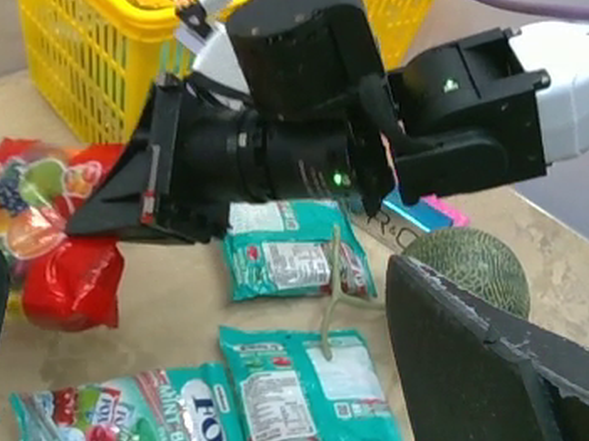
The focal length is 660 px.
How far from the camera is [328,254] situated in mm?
654

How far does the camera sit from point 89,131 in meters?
0.688

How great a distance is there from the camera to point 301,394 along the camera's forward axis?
53.6 centimetres

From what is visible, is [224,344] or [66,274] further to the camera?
[224,344]

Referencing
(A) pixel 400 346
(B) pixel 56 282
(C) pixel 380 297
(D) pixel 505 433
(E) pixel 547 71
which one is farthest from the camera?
(C) pixel 380 297

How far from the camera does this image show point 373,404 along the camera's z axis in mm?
555

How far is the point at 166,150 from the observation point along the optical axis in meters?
0.378

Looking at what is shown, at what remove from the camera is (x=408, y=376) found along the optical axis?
135 mm

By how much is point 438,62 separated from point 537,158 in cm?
7.0

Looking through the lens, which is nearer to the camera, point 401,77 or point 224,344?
point 401,77

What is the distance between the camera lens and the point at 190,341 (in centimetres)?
58.2

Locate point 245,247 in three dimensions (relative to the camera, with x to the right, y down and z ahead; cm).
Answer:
(-4.8, 2.5, 63.6)

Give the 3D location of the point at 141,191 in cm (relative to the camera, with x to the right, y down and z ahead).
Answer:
(-9.4, -1.8, 39.5)

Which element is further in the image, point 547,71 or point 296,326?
point 296,326

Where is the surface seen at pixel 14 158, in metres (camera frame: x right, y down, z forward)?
(-0.198, -0.043, 0.443)

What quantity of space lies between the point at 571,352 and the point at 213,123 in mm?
313

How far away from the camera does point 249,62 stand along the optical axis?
0.320 metres

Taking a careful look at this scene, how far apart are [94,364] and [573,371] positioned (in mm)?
505

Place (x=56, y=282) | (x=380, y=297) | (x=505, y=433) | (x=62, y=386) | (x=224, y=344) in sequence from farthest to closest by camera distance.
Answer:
(x=380, y=297) → (x=224, y=344) → (x=62, y=386) → (x=56, y=282) → (x=505, y=433)

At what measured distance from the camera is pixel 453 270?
1.850 feet

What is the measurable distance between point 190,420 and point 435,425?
1.289 feet

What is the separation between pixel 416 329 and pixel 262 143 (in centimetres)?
25.0

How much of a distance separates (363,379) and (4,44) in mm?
581
